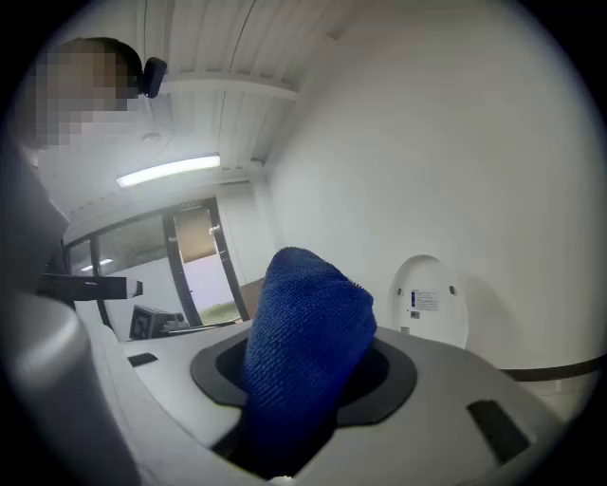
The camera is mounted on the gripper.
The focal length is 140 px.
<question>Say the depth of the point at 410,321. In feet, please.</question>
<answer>2.2 feet</answer>
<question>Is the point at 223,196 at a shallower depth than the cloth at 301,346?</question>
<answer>nope</answer>
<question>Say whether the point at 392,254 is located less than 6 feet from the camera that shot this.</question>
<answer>yep</answer>
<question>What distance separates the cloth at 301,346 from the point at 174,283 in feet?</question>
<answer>9.2 feet</answer>
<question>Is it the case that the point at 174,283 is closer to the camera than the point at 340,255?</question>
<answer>nope</answer>
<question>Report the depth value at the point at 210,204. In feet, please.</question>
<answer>6.9 feet</answer>
